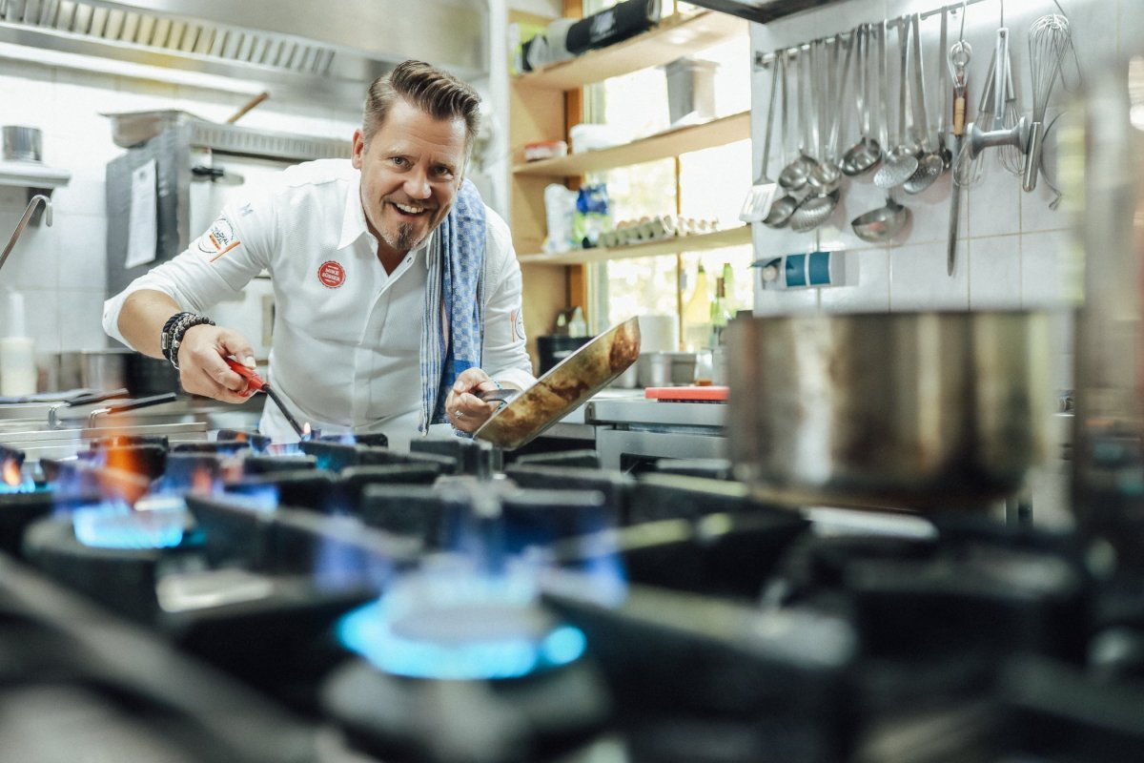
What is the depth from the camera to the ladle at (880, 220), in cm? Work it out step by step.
Opposite edges: (859, 239), (905, 206)
Physical span across the view ≈ 14.1 cm
Span in pixels = √((905 - 859)² + (239 - 206)²) = 57 px
Focal length ≈ 970 px
Distance from the camera = focal length × physical span / span in pixels = 970 × 14.1 / 57 = 239.9 cm
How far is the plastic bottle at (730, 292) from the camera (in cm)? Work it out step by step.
Opposite edges: (726, 261), (733, 316)
Physical span across the view ≈ 17.0 cm
Span in pixels = √((733 - 726)² + (316 - 261)²) = 55 px
Distance from the camera = focal length × physical span / span in pixels = 970 × 17.0 / 55 = 299.8 cm
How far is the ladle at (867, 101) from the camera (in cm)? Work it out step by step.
Opposite edges: (876, 25), (859, 176)
Physical span across the view ≈ 38.8 cm
Span in pixels = √((876 - 859)² + (176 - 25)²) = 152 px
Distance from the camera = focal length × physical span / span in pixels = 970 × 38.8 / 152 = 247.6 cm
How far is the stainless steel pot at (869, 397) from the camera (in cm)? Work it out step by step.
Opposite edges: (726, 415), (1052, 407)
Physical span across the view ≈ 15.4 cm
Span in pixels = √((1052 - 726)² + (415 - 407)²) = 326 px
Distance from the camera = focal length × physical span / span in pixels = 970 × 15.4 / 326 = 45.8 cm
